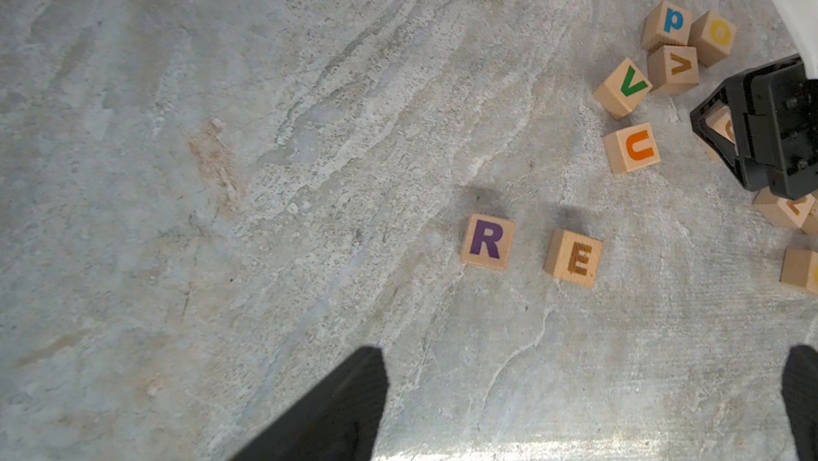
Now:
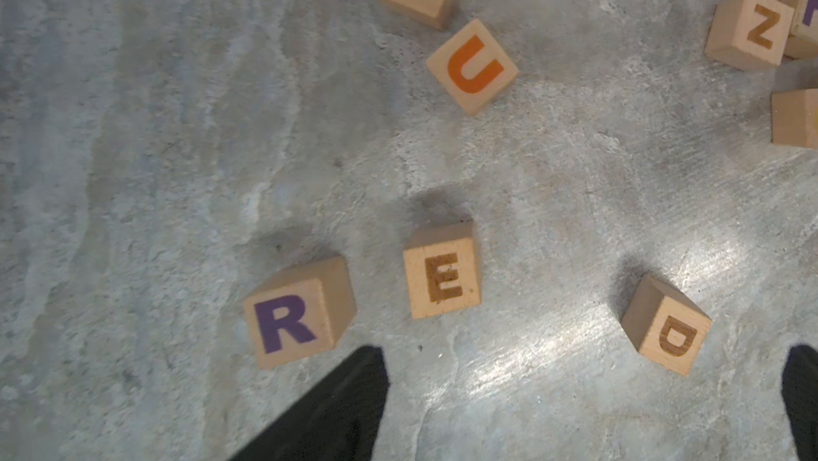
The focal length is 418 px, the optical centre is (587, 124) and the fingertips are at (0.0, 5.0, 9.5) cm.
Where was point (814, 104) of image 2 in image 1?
[816, 262]
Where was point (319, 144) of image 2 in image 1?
[526, 149]
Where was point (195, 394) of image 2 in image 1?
[387, 266]
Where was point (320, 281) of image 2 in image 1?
[509, 226]
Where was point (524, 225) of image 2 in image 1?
[617, 258]
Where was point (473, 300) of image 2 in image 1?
[589, 282]
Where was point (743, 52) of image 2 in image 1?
[781, 210]
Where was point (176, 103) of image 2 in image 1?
[466, 90]
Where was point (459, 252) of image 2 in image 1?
[593, 247]
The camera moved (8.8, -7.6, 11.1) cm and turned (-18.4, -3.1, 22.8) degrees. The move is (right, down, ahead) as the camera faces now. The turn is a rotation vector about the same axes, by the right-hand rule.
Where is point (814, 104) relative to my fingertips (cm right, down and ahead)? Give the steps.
Same point in image 1: (816, 262)
Lens distortion: small, but non-square pixels can throw off triangulation
Depth ≈ 22.2 cm
Right of the camera = (x - centre x) * depth / focal length = (814 - 587) * 22.2 / 418 = 12.1 cm
Down from the camera = (y - centre y) * depth / focal length = (104 - 124) * 22.2 / 418 = -1.1 cm
From the fingertips = (right, down, depth) - fingertips = (12.1, -1.1, 22.2) - (0.0, 5.0, 9.5) = (12.1, -6.1, 12.7) cm
Is that point where the fingertips would close? no
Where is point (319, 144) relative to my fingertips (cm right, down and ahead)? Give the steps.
Same point in image 1: (526, 149)
Lens distortion: small
Corrected for the turn = (526, 149) rotated by (18.4, 3.1, -22.8) degrees = (535, 34)
Parallax in x = 535 - 319 = 216 px
Pixels from centre = 535 - 587 = -52 px
Depth = (focal length * move right - pixels from centre * move ahead) / parallax = (418 * 8.8 - (-52) * 11.1) / 216 = (3678.4 - (-577.2)) / 216 = 4255.6 / 216 = 19.7 cm
Right of the camera = (x - centre x) * depth / focal length = (319 - 587) * 19.7 / 418 = -12.6 cm
Down from the camera = (y - centre y) * depth / focal length = (144 - 124) * 19.7 / 418 = 0.9 cm
From the fingertips = (right, down, depth) - fingertips = (-12.6, 0.9, 19.7) - (0.0, 5.0, 9.5) = (-12.6, -4.1, 10.2) cm
Is that point where the fingertips would close? no
